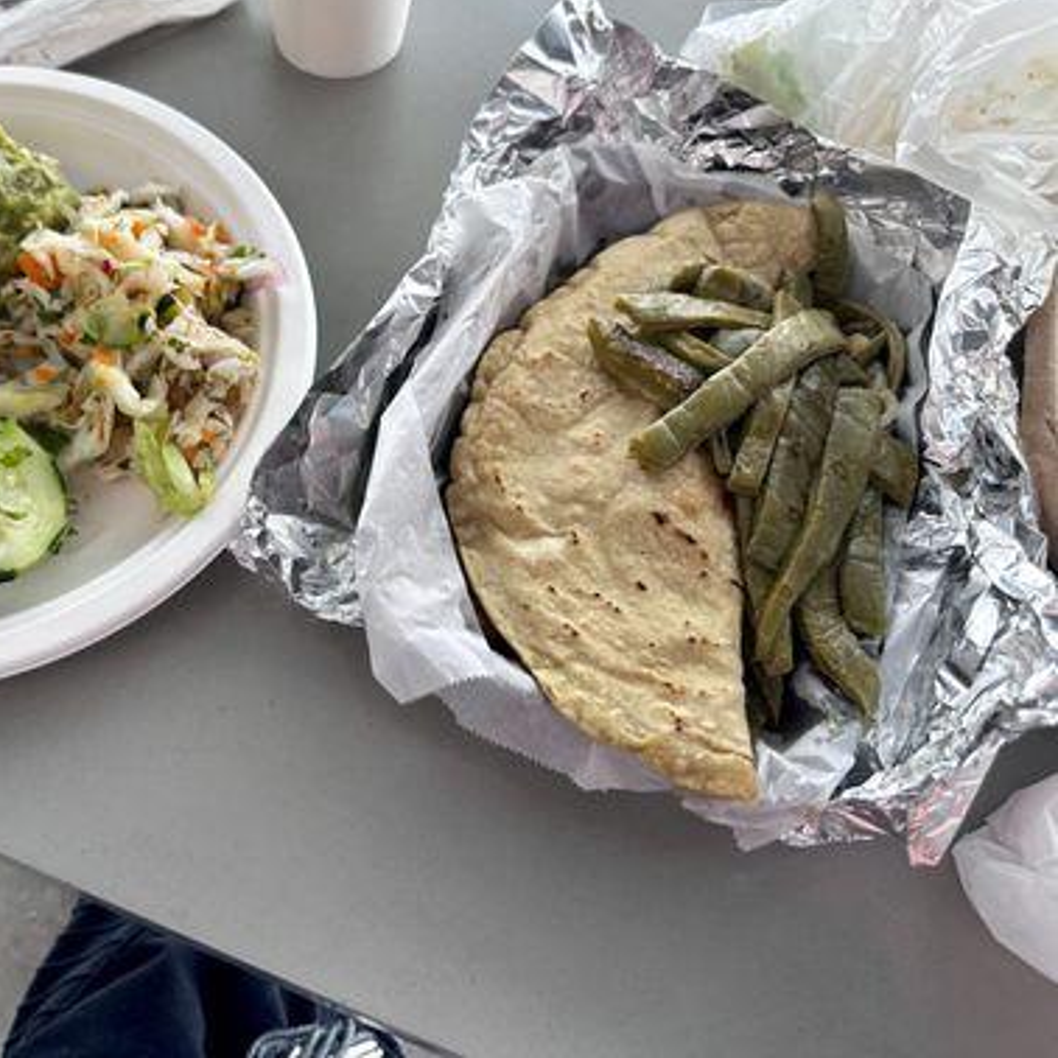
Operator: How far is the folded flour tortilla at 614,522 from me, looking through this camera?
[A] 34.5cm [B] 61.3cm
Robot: B
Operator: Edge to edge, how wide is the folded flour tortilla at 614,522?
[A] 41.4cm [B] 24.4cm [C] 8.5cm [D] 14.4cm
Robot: C
